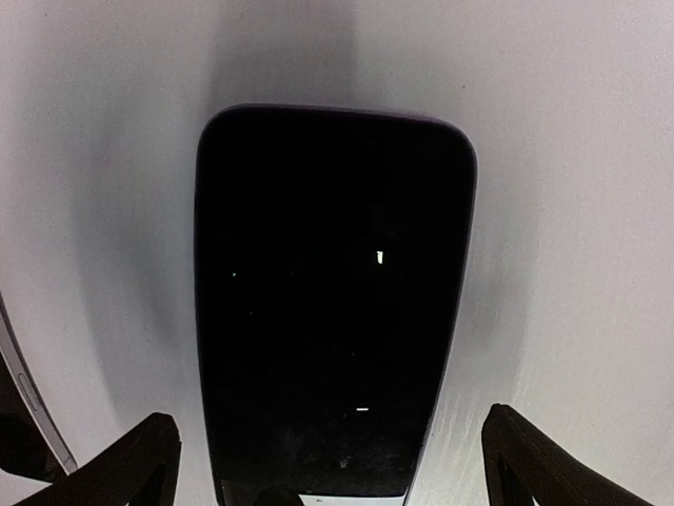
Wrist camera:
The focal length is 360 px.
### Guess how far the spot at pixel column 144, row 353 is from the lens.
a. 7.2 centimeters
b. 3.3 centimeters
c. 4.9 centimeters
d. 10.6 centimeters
d.

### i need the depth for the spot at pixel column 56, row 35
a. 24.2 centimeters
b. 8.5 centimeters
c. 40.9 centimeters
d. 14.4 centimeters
b.

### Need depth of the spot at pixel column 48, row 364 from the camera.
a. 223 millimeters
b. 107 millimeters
b.

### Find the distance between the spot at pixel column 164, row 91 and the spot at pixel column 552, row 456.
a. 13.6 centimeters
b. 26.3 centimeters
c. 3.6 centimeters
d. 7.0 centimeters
a.

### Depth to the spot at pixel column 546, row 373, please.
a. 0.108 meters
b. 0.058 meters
a.

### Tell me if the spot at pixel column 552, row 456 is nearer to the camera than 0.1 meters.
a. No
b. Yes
b.

